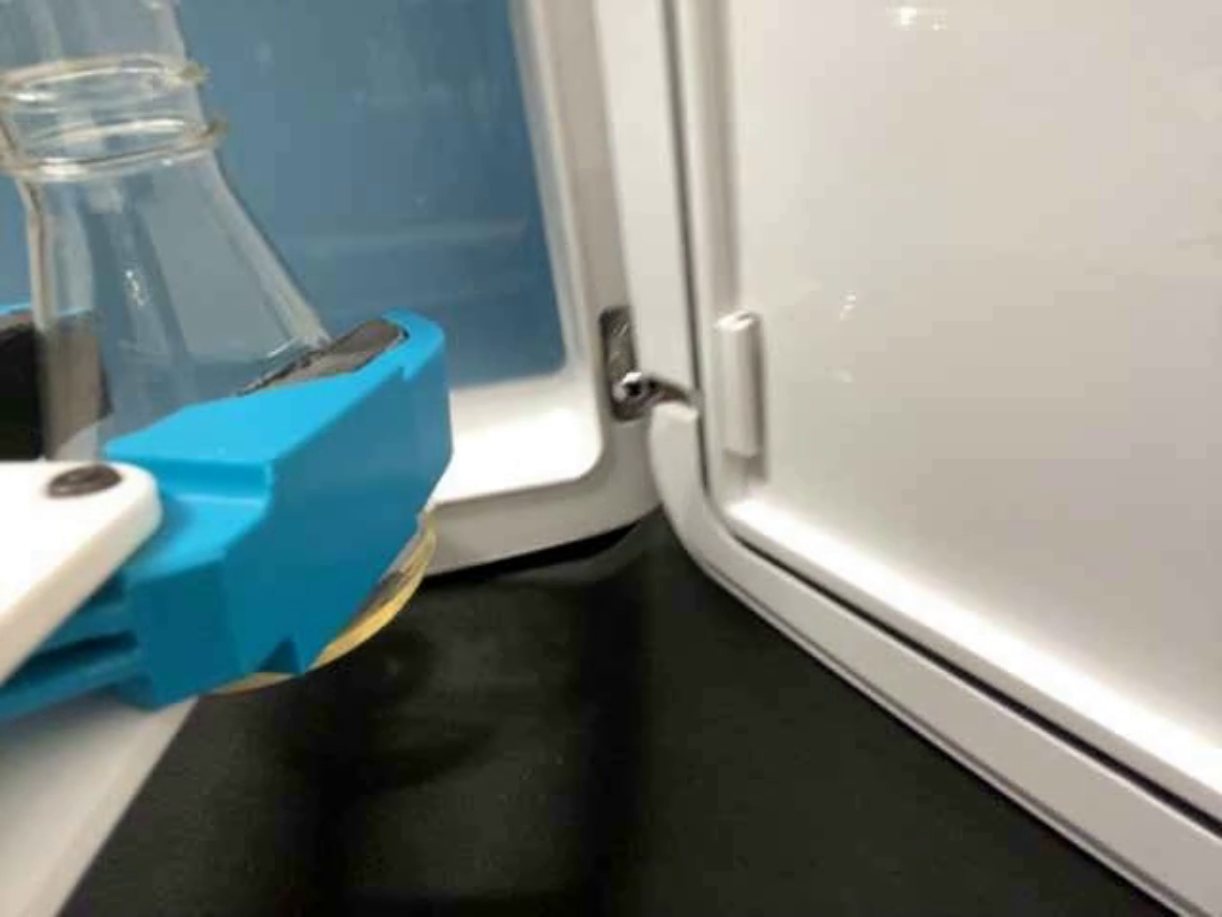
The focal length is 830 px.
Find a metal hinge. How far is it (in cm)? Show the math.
Position in the image: (634, 390)
Edges: (616, 308), (651, 405)
Size in pixels = sqrt((651 - 616)^2 + (405 - 308)^2) = 103 px
Actual size ≈ 2.9 cm
Distance from the camera = focal length * actual size / size in pixels = 830 * 2.9 / 103 = 23.4 cm
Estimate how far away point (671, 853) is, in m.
0.16
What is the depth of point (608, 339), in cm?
23.1
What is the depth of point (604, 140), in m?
0.21
